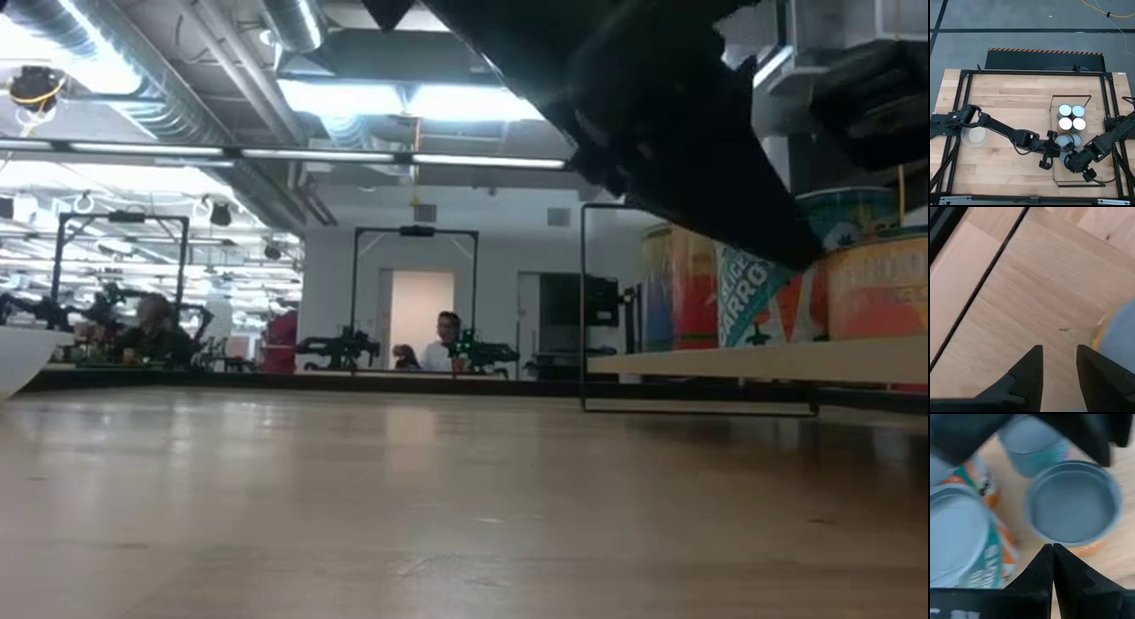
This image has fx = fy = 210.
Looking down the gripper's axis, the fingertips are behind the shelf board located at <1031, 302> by 1.5 inches.
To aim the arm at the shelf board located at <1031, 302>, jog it 0.7 inches to the left and 0.7 inches up.
